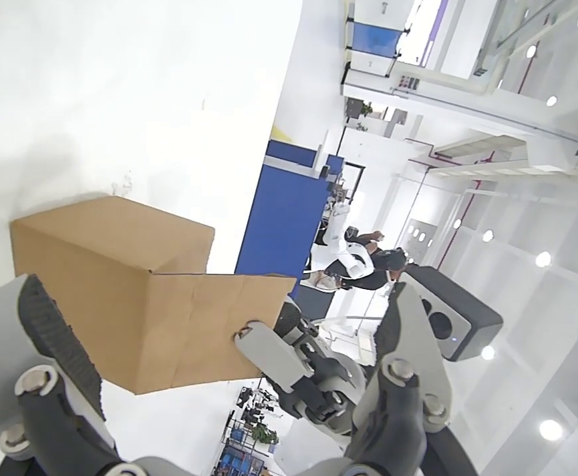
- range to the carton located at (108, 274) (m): 0.141
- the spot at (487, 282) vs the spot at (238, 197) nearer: spot at (238, 197)
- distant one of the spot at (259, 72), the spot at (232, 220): spot at (232, 220)
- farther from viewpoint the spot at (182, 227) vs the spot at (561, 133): spot at (561, 133)
